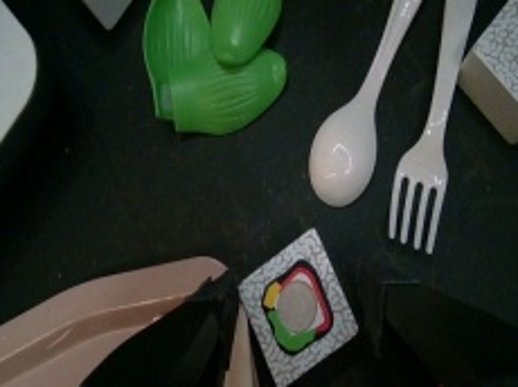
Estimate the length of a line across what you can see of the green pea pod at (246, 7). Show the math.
Actual span ≈ 3.1 cm
Edge pixels: (215, 3), (280, 12)
Span in pixels = √((280 − 215)² + (12 − 3)²) = 66 px
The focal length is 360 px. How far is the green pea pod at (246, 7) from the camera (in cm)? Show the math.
Distance = focal length × actual span / span in pixels = 360 × 3.1 / 66 = 16.9 cm
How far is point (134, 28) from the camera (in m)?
0.190
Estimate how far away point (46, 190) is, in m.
0.183
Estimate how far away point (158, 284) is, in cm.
15.6
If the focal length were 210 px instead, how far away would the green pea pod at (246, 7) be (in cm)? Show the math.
Distance = focal length × actual span / span in pixels = 210 × 3.1 / 66 = 9.9 cm
